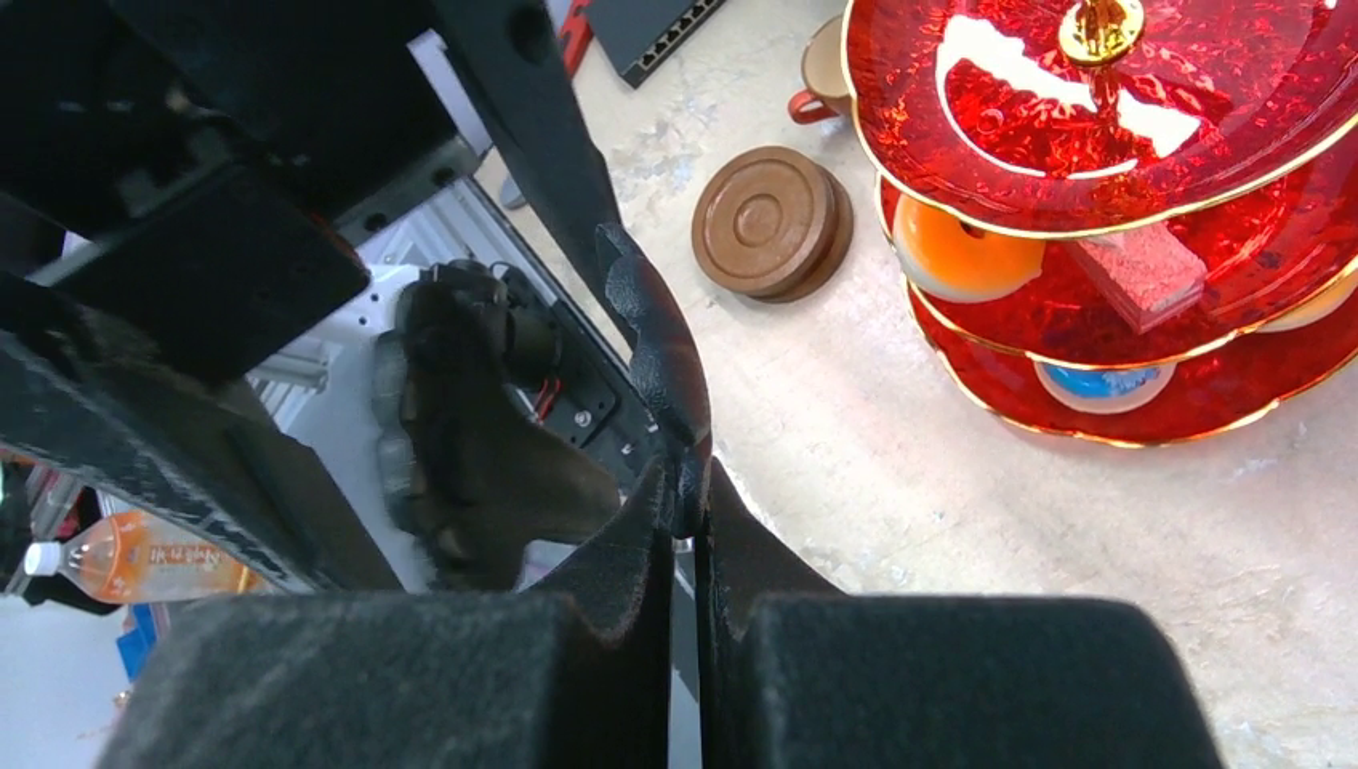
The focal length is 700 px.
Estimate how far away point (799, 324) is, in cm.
51.2
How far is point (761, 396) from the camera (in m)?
0.520
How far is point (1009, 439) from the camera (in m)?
0.425
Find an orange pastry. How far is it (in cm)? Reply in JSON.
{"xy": [969, 265], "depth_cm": 30.3}
